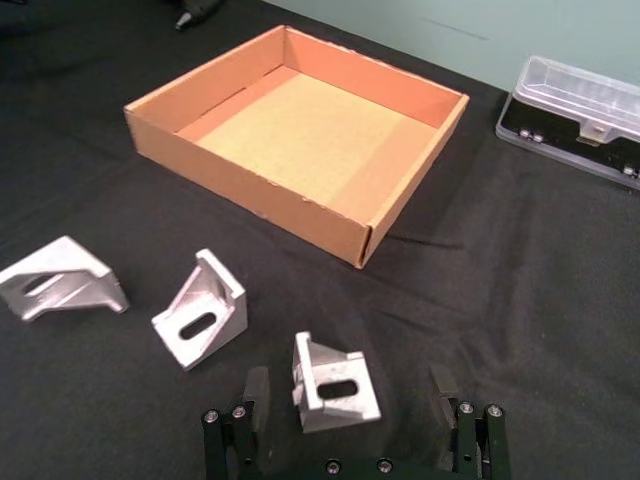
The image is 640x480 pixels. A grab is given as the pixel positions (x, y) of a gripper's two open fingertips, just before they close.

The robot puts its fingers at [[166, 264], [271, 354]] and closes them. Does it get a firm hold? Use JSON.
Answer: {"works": true}

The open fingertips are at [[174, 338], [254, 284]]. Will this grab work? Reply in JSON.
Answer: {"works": true}

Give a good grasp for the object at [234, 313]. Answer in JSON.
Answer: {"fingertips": [[183, 276], [237, 349]]}

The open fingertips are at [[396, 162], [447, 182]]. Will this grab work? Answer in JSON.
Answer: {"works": true}

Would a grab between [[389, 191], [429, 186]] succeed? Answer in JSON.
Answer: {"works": false, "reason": "off_balance"}

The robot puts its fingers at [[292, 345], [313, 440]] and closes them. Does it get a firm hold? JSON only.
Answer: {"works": true}

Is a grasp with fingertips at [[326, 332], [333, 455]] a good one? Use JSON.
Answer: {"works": true}

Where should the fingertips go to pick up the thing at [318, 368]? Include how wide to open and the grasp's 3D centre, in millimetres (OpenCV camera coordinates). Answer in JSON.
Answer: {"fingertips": [[308, 328], [336, 458]], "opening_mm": 66, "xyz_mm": [1, 74, 199]}

